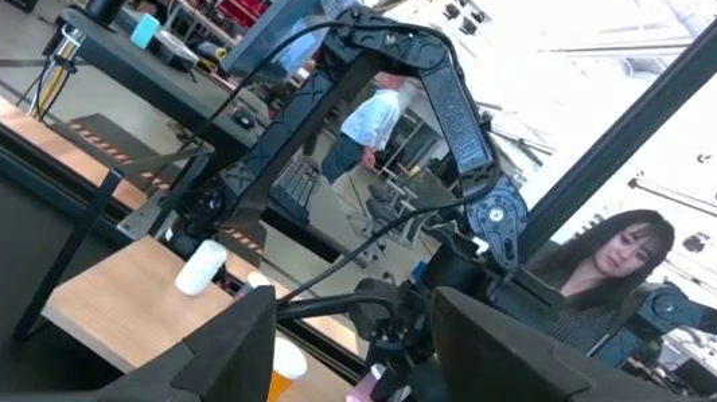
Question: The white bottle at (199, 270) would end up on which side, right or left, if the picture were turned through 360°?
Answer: left

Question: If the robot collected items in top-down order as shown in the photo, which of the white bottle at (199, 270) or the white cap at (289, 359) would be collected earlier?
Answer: the white bottle

